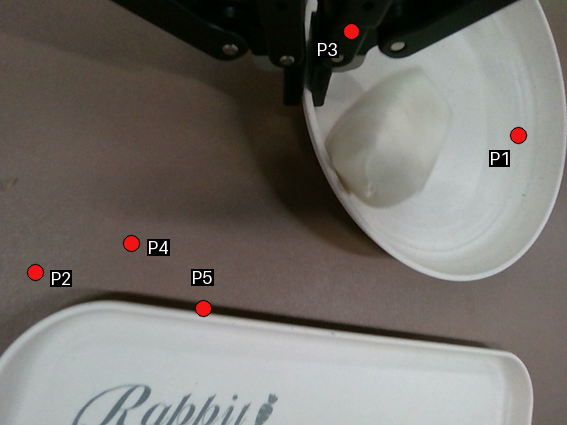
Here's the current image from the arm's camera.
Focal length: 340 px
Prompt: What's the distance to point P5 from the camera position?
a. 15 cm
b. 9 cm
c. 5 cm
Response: a.

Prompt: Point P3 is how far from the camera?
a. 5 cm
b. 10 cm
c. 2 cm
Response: b.

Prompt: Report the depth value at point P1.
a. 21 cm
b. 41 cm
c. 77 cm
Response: a.

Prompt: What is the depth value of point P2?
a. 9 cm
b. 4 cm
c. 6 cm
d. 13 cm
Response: d.

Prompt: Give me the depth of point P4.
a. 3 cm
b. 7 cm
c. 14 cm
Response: c.

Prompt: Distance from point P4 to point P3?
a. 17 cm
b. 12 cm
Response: b.

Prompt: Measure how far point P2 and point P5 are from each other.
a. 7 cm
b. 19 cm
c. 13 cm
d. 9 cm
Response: a.

